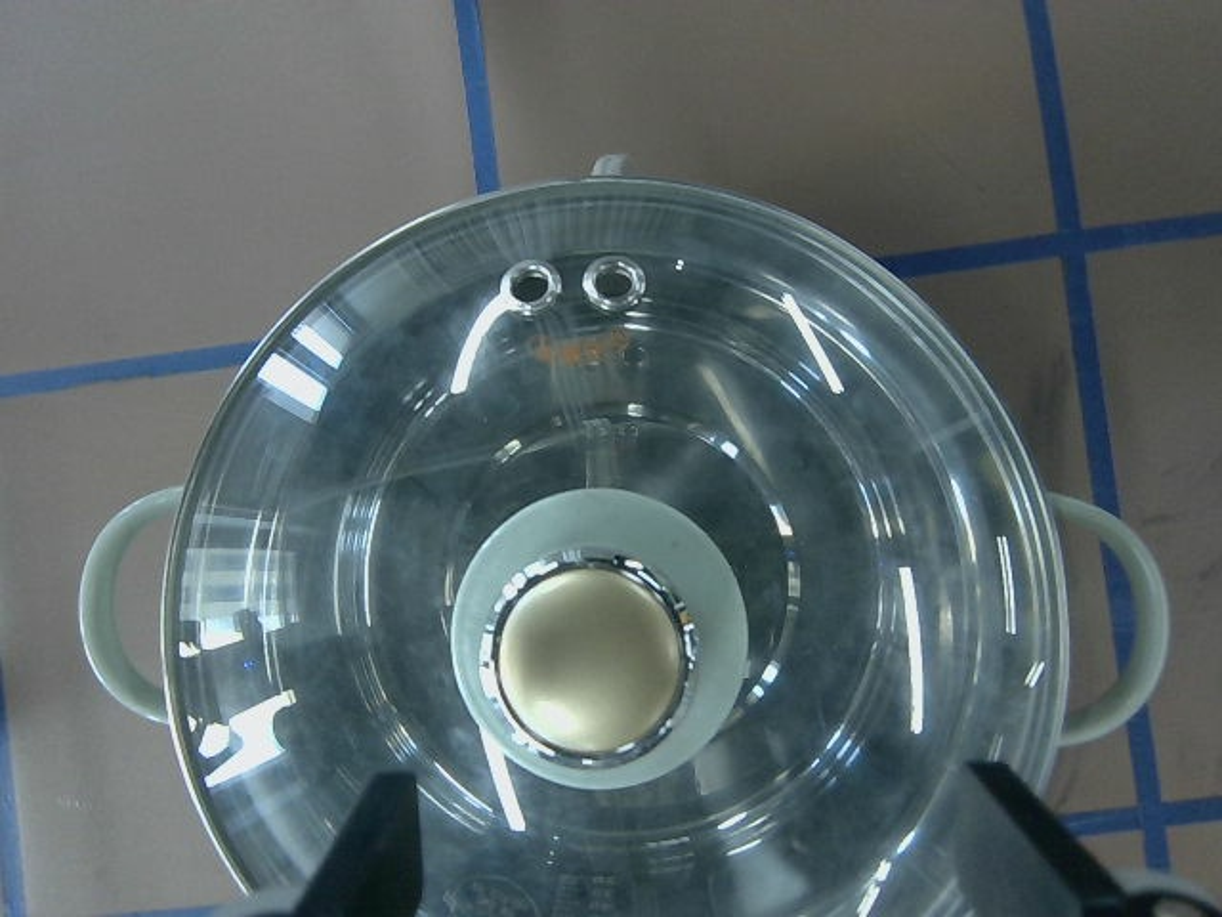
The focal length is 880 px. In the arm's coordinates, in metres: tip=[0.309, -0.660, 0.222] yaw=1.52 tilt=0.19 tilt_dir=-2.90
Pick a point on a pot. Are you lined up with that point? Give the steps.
Pot: at (613, 514)
Spot straight below the gripper: (680, 740)
Error right in the image ≈ -0.014 m
Error up in the image ≈ 0.049 m
Image right, in the arm's axes = (cos(yaw), sin(yaw)) = (cos(1.52), sin(1.52)) = (0.051, 0.999)
Image up, in the arm's axes = (-sin(yaw), cos(yaw)) = (-0.999, 0.051)
Move = error right × image right + error up × image up = -0.014 × (0.051, 0.999) + 0.049 × (-0.999, 0.051) = (-0.050, -0.011) m
New position = tip + move = (0.309, -0.660) + (-0.050, -0.011) = (0.259, -0.671) m
Length of the move = √((-0.050)² + (-0.011)²) = 0.051 m
Lined up (within 0.02 m)? 0.051 ≥ 0.02, so no
